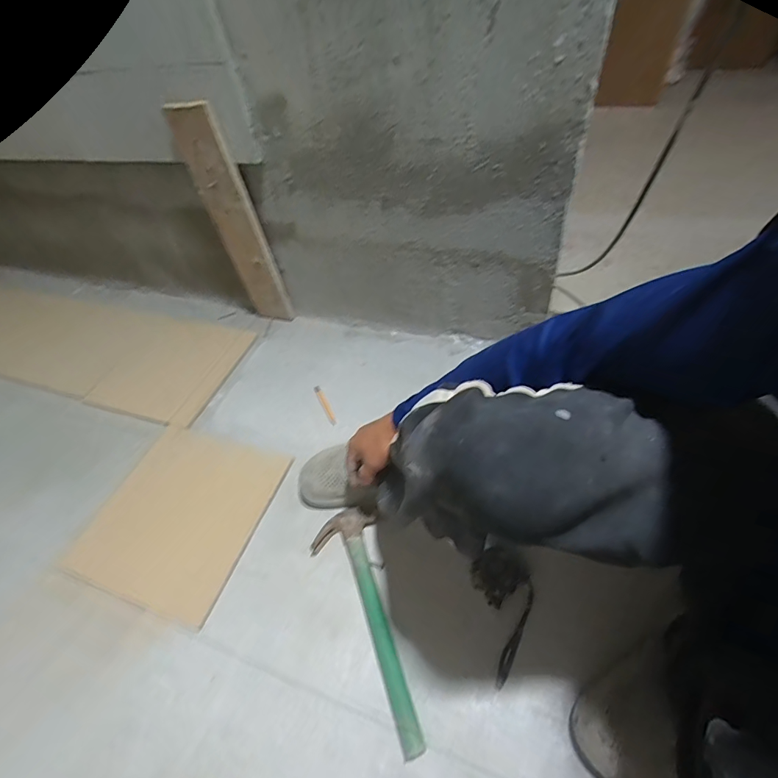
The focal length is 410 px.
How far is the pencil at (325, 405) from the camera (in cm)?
85.7
